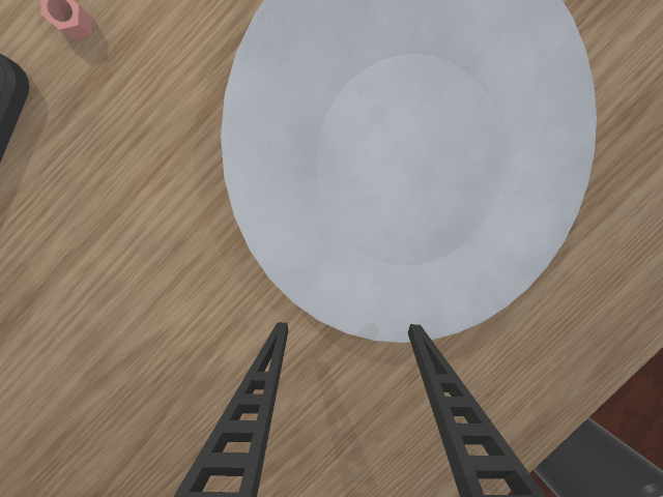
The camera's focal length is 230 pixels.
| gripper tip distance to the nut (cm) | 17.5 |
| the plate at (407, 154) offset from gripper (L/R) (cm; use signs: + is left) | -3.3 |
| measured fingertip distance to the surface at (661, 296) (cm) | 26.1 |
